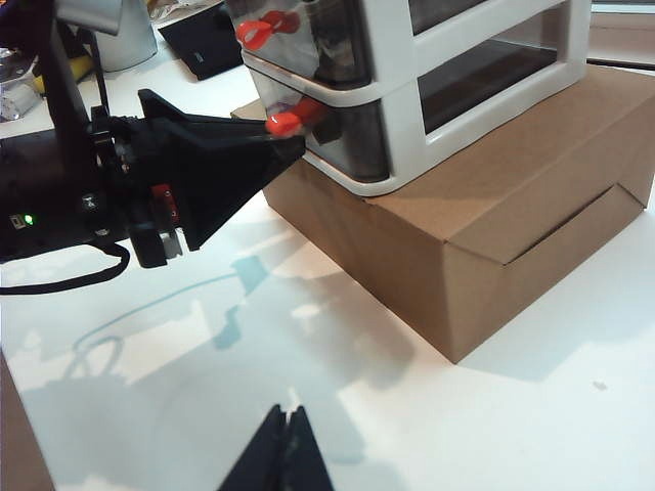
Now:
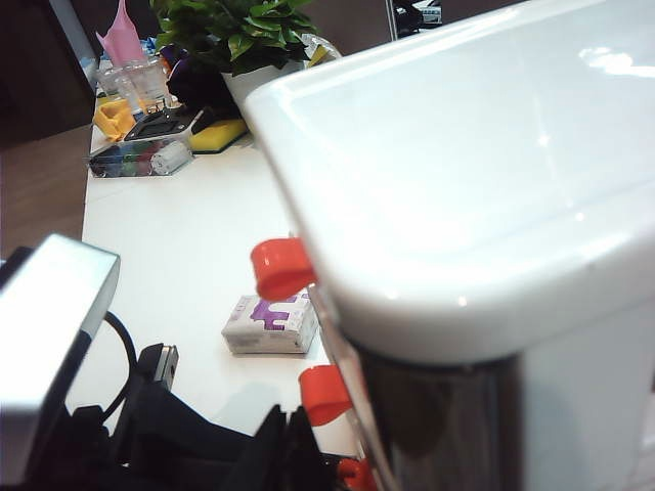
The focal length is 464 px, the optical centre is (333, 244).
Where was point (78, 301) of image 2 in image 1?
out of view
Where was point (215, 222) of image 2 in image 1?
hidden
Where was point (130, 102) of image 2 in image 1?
out of view
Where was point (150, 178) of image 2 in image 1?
[0, 125]
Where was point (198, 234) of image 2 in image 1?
hidden
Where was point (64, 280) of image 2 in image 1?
out of view
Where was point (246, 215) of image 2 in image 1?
hidden
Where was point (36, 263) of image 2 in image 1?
out of view
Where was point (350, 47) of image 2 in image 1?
out of view
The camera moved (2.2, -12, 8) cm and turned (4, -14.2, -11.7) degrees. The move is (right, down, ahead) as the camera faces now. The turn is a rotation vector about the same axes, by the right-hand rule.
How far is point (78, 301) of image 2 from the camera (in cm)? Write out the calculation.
Match in image 1: out of view, so can't triangulate
Estimated depth ≈ 13.1 cm
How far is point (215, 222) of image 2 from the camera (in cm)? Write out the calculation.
Match in image 1: hidden, so can't triangulate
Estimated depth ≈ 65.7 cm
